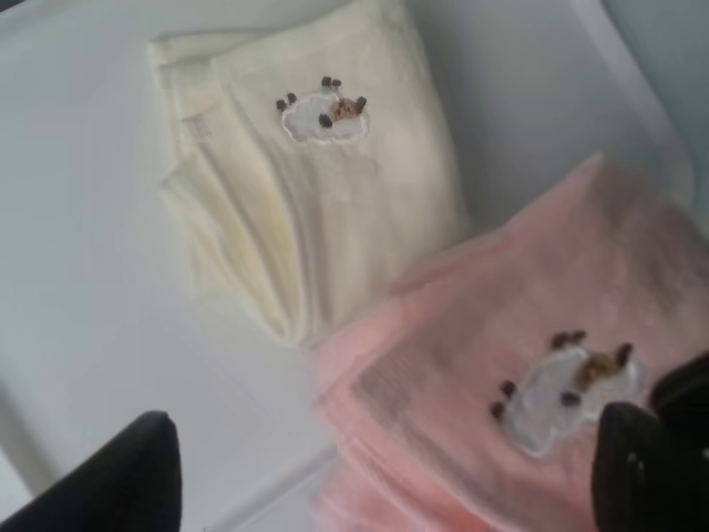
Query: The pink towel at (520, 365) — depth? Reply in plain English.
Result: The camera depth at the pink towel at (520, 365) is 0.273 m.
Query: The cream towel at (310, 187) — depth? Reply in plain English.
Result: The camera depth at the cream towel at (310, 187) is 0.317 m.
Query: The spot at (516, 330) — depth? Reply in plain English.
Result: The camera depth at the spot at (516, 330) is 0.275 m.
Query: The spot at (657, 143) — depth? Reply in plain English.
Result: The camera depth at the spot at (657, 143) is 0.389 m.
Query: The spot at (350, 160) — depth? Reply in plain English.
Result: The camera depth at the spot at (350, 160) is 0.322 m.
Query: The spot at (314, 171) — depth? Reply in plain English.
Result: The camera depth at the spot at (314, 171) is 0.319 m.
